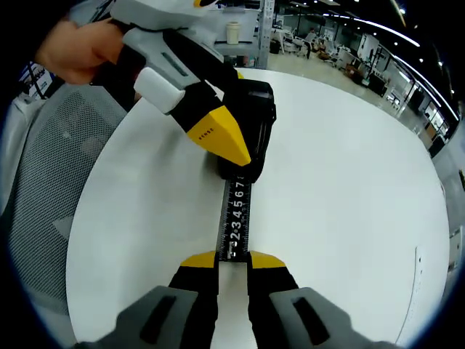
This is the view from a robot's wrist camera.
Set the gripper width for the tape measure near x=233, y=239: how wide is it (cm)? Number only.
2.3
